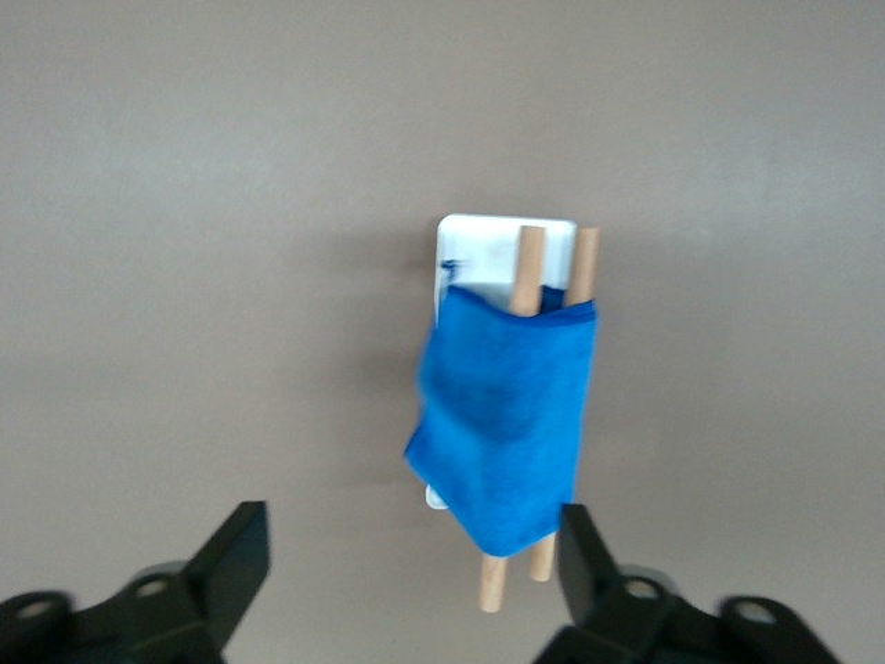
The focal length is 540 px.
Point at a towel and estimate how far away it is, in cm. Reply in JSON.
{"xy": [505, 423], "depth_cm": 30.5}
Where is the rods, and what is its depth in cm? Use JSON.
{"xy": [527, 270], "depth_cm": 30.1}
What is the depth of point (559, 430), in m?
0.316
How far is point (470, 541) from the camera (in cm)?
46.8
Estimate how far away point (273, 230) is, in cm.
39.2
